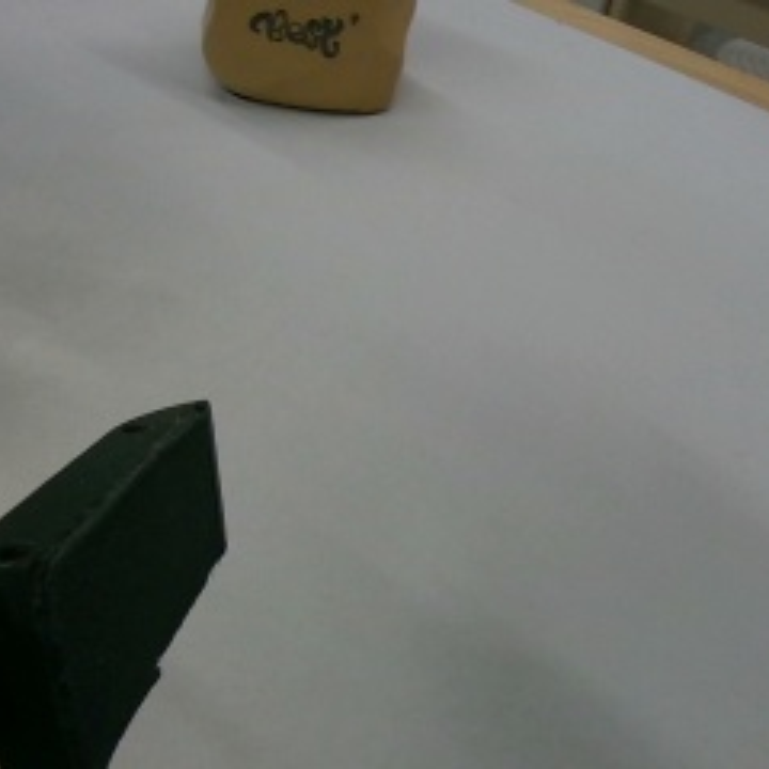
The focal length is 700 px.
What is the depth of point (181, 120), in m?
0.259
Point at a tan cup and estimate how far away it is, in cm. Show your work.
Position in the image: (305, 56)
Edges: (206, 56), (402, 56)
Size in the image = 402 − 206 = 196 px
Physical size ≈ 7.4 cm
Distance from the camera = focal length × physical size ÷ size in the image = 700 × 7.4 ÷ 196 = 26.4 cm
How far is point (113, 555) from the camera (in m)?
0.067
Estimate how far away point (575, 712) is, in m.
0.135
